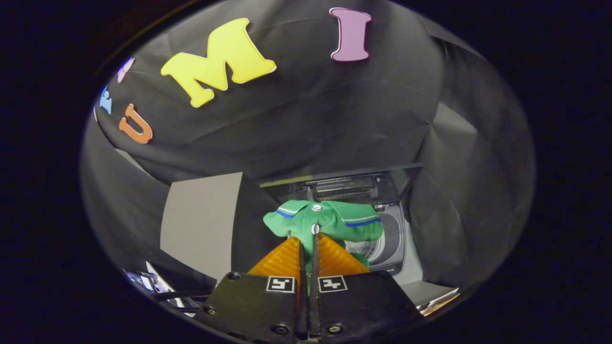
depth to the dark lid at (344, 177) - 31.5 centimeters
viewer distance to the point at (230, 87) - 38.8 centimeters
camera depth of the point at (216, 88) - 36.6 centimeters
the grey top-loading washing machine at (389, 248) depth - 37.7 centimeters
